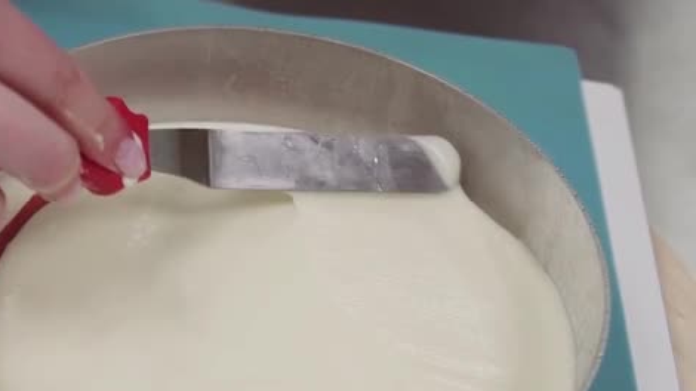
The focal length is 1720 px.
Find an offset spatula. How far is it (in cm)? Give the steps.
Location: (307, 162)
Edge pixels: (150, 153), (458, 168)
Span in pixels = √((458 − 150)² + (168 − 153)²) = 308 px
True span ≈ 10.5 cm
Depth = focal length × true span / span in pixels = 1720 × 10.5 / 308 = 58.6 cm
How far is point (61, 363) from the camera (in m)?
0.531
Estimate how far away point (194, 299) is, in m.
0.553
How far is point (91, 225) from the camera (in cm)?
57.3
